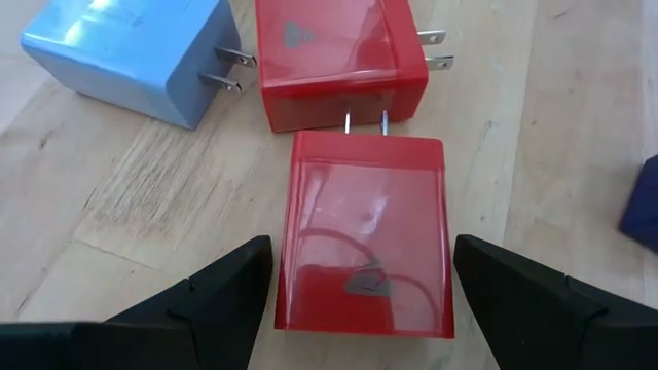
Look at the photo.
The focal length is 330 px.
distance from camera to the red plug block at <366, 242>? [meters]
0.088 meters
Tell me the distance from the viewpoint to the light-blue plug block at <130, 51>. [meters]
0.102 meters
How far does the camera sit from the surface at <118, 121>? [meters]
0.116 meters
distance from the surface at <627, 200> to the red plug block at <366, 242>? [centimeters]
9.8 centimeters
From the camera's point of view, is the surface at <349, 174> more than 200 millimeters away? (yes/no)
no
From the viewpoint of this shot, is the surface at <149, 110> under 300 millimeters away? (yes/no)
yes
